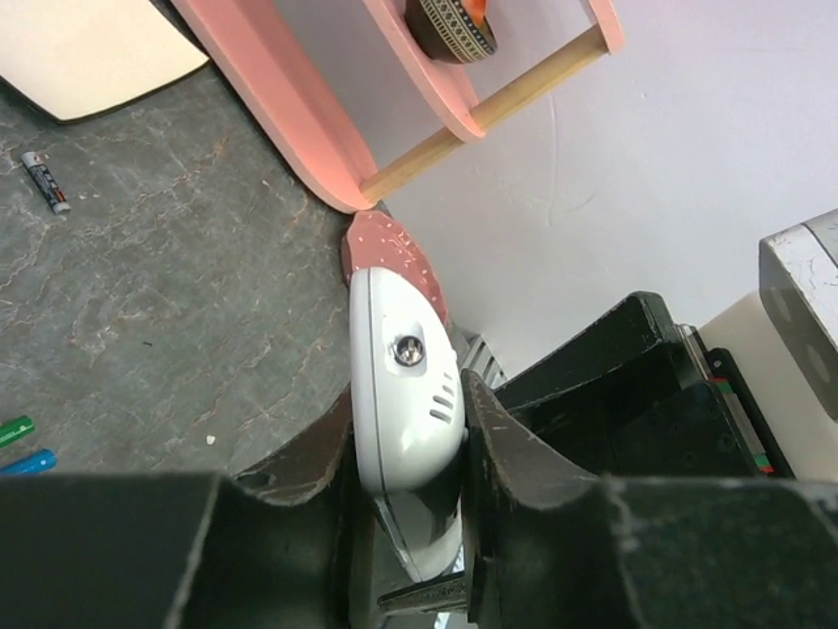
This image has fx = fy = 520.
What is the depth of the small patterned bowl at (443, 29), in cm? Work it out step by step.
Physical size ≈ 7.8 cm
Edge pixels: (411, 32), (491, 32)
Size in pixels = 491 − 411 = 80 px
Distance = focal length × physical size / size in pixels = 520 × 7.8 / 80 = 50.7 cm
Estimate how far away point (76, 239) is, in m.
0.342
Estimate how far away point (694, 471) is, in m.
0.156
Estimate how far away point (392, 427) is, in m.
0.084
